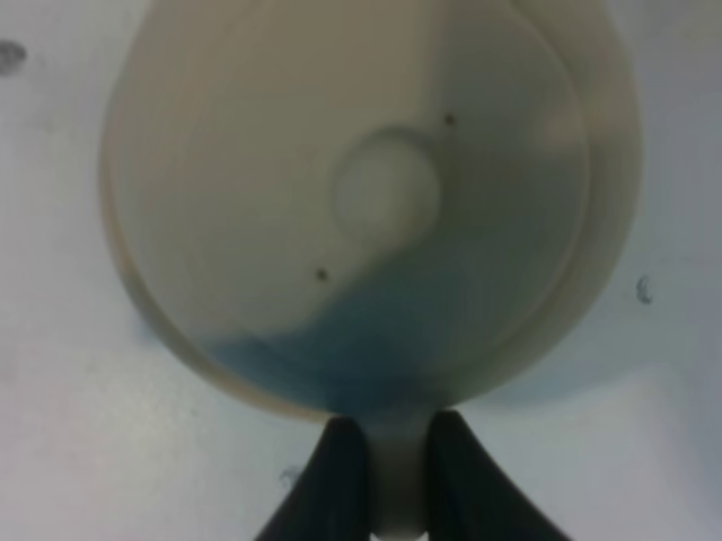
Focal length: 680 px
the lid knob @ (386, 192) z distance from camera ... 15.3 cm
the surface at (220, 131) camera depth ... 14.9 cm
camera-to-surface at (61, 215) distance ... 15.5 cm
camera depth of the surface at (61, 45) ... 15.0 cm
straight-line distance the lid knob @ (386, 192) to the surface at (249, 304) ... 4.0 cm
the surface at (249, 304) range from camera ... 15.5 cm
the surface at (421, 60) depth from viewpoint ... 14.9 cm
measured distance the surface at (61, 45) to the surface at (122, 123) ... 2.1 cm
